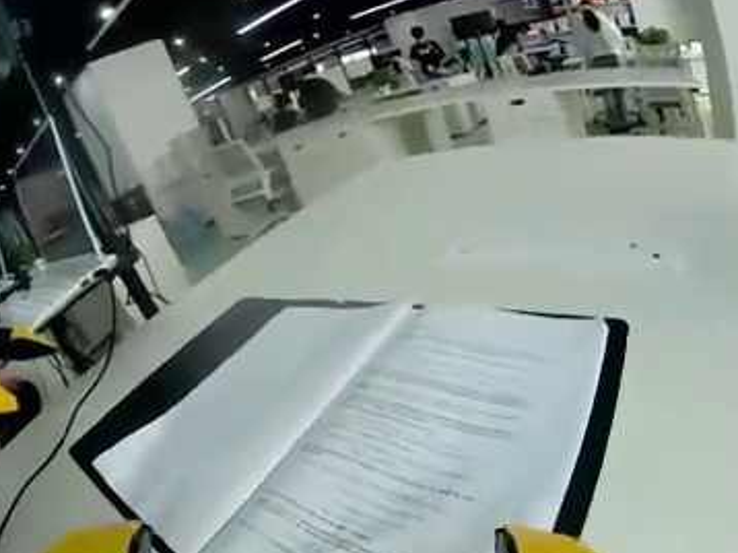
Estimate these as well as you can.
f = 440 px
<question>Can you tell if the surface at x=275, y=291 is more than 100 centimeters away from the camera?</question>
<answer>nope</answer>
<question>Could you figure out which of the surface at x=495, y=496 and the surface at x=316, y=15 is farther away?</question>
<answer>I'd go with the surface at x=316, y=15.</answer>
<question>does the surface at x=40, y=444 sit further than 70 centimeters away from the lens</question>
<answer>nope</answer>
<question>Compute the norm of the vector from the surface at x=613, y=551 to the surface at x=275, y=291. Report lengths in cm. Round it.</question>
<answer>About 52 centimeters, straight-line.</answer>
<question>How far off is the surface at x=613, y=551 from whoever took this picture (cm)? Round it.</question>
<answer>16 centimeters from the camera.</answer>
<question>Quick one: the surface at x=454, y=164 nearer the lens than the surface at x=285, y=242?</question>
<answer>nope</answer>
<question>Give the 3D distance separating the surface at x=40, y=444 and the surface at x=316, y=15. Report lengths in cm. Round it.</question>
<answer>The distance is about 566 centimeters.</answer>
